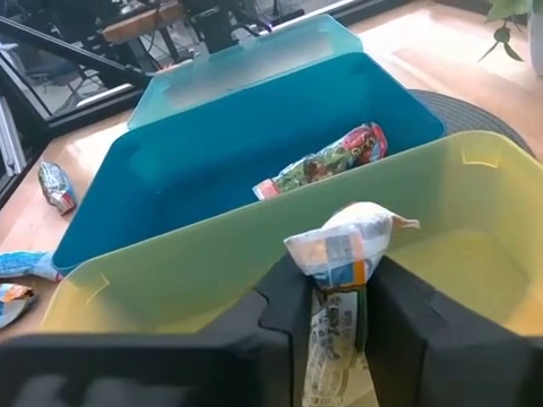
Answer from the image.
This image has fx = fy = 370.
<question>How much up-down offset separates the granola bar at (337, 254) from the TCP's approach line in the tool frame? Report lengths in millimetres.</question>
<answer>up: 18mm</answer>
